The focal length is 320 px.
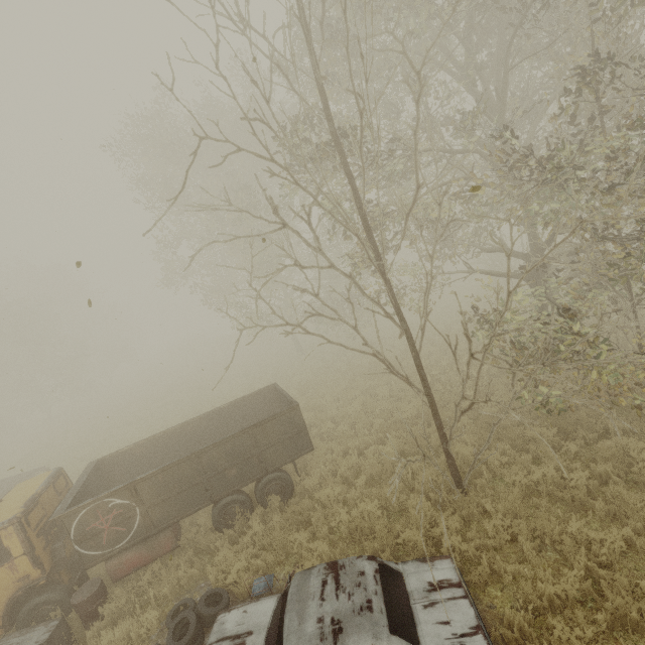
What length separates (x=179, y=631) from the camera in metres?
6.23

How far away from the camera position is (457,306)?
22734mm

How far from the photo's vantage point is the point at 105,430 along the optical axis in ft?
67.4

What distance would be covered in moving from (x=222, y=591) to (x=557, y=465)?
7.60 m

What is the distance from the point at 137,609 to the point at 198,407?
1210cm

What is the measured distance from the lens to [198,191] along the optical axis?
1988cm

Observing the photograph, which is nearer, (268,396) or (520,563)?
(520,563)

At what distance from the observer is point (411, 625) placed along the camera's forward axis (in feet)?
14.9

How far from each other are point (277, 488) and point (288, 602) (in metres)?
3.98

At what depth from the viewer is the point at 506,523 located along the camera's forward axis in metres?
6.04

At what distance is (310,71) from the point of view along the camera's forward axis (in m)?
11.2

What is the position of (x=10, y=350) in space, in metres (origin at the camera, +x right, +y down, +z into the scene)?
(-23.73, 2.11, 24.53)

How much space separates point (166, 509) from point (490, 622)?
702cm

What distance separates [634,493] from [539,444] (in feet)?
6.58

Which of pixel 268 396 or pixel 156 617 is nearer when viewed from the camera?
pixel 156 617

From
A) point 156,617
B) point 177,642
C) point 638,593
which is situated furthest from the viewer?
point 156,617

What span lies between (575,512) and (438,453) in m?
3.34

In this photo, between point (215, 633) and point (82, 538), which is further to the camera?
point (82, 538)

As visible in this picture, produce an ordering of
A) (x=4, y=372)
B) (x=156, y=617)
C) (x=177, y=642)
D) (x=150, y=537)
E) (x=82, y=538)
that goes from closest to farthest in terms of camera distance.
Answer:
(x=177, y=642), (x=156, y=617), (x=82, y=538), (x=150, y=537), (x=4, y=372)

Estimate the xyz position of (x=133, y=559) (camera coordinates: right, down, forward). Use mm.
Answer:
(-4491, 5640, 7664)

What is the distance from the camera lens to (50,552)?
24.5ft

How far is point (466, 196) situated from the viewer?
9227 millimetres

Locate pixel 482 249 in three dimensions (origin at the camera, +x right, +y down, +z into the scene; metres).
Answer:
(5.82, -2.66, 11.75)
